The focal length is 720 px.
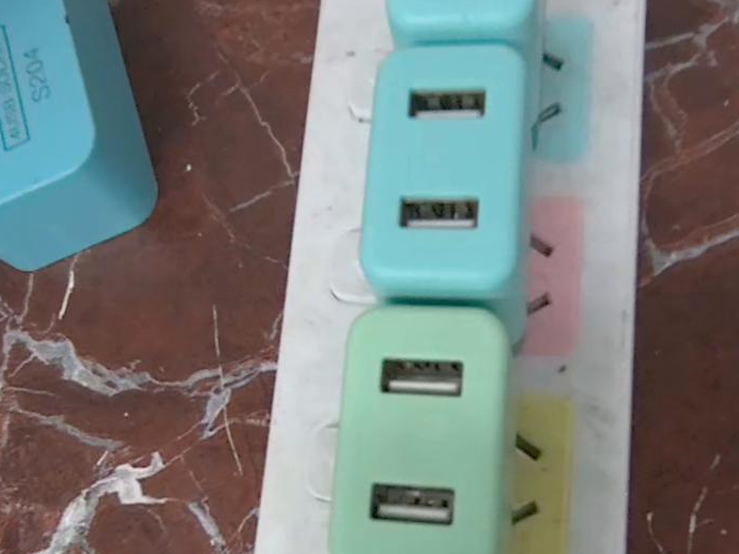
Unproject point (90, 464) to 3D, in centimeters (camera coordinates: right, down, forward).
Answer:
(-7.6, 4.9, 20.0)

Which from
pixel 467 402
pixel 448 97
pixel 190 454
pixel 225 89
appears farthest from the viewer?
pixel 225 89

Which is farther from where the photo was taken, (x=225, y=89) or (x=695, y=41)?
(x=225, y=89)

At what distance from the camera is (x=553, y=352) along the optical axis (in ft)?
0.498

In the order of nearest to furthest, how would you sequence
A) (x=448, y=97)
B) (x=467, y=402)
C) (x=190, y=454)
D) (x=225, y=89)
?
(x=467, y=402), (x=448, y=97), (x=190, y=454), (x=225, y=89)

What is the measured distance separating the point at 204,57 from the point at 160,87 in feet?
0.051

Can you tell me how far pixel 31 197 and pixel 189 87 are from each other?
0.192 ft

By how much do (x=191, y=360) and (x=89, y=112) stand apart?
6.4 cm

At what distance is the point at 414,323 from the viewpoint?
11.3cm

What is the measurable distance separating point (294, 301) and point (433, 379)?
0.216 feet

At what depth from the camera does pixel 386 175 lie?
0.121m

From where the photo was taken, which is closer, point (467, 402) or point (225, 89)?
point (467, 402)

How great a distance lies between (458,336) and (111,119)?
0.135 m

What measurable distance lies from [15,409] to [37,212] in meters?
0.053

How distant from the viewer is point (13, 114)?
0.201 meters

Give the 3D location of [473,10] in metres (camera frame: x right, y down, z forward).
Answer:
(0.018, -0.041, 0.128)

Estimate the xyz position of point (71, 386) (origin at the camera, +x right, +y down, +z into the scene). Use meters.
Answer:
(-0.083, 0.030, 0.209)

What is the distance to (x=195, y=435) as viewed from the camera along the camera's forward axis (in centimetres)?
19.6

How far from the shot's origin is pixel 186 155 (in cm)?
22.4

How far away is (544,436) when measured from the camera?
14.6 cm

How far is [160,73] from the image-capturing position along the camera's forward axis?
234 mm

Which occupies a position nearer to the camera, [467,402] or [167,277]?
[467,402]

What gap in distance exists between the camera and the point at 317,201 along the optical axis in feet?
0.577
